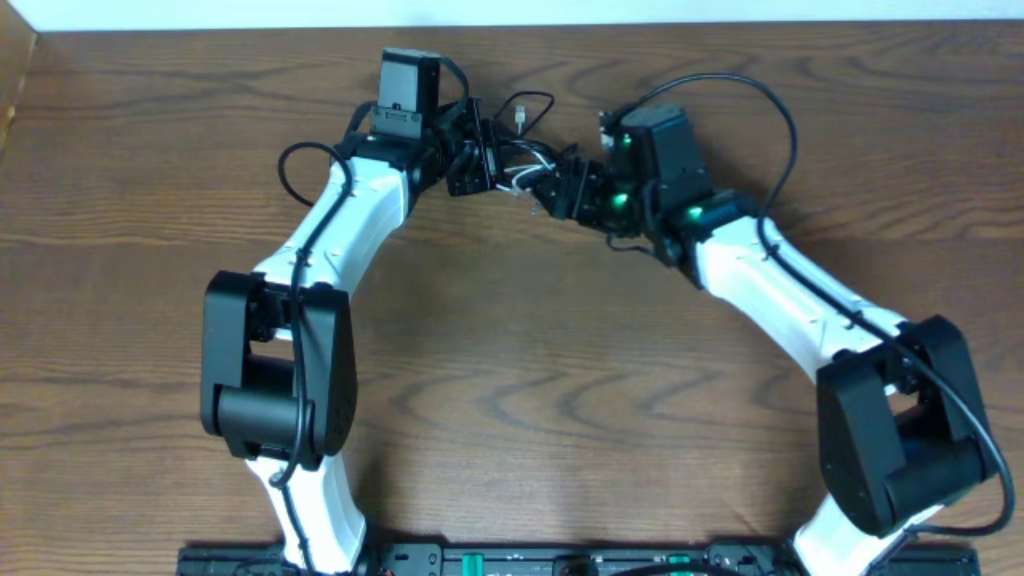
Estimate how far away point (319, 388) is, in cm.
49.0
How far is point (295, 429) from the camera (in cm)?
49.9
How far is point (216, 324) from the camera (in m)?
0.489
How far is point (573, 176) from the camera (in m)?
0.767
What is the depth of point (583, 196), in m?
0.753
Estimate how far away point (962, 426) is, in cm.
45.8
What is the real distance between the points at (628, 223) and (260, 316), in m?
0.378
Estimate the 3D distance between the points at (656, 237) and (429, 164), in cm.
22.3
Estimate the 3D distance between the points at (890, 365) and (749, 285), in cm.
11.8
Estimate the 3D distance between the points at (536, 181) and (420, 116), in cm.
18.6
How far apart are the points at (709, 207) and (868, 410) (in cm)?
24.3
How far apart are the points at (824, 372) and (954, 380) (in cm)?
8.0
